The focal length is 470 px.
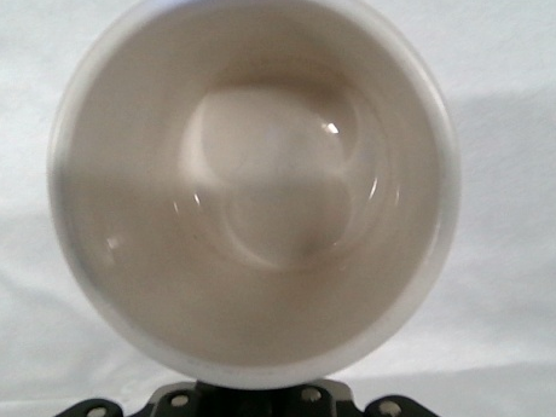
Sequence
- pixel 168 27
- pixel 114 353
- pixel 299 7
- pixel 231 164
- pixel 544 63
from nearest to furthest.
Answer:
pixel 168 27 → pixel 299 7 → pixel 231 164 → pixel 544 63 → pixel 114 353

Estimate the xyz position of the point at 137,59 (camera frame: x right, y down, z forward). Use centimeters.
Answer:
(-3.9, -4.1, 12.9)

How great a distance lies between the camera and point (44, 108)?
1.089 feet

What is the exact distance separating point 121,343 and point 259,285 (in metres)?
0.217

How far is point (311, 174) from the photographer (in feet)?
0.564

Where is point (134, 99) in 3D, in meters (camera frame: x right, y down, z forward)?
(-0.041, -0.032, 0.135)

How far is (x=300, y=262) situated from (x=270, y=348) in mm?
46

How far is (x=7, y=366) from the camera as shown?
1.155 ft

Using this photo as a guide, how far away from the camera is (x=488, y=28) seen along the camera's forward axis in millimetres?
282

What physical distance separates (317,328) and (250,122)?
75 mm

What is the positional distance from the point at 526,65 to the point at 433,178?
0.166 metres

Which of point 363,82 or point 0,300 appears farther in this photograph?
point 0,300

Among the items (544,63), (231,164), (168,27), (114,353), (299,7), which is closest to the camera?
(168,27)

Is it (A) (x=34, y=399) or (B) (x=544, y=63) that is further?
(A) (x=34, y=399)

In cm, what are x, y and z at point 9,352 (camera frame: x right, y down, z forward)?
(-19.7, 10.5, 35.1)

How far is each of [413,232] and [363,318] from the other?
3.6 centimetres

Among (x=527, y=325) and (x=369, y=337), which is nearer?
(x=369, y=337)

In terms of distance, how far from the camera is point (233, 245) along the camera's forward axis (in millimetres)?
172

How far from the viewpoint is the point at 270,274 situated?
0.168 m

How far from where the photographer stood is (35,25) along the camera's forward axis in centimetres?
32.8

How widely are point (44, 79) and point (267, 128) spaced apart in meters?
0.237

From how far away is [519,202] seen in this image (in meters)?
0.289

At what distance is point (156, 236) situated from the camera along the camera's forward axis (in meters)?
0.147
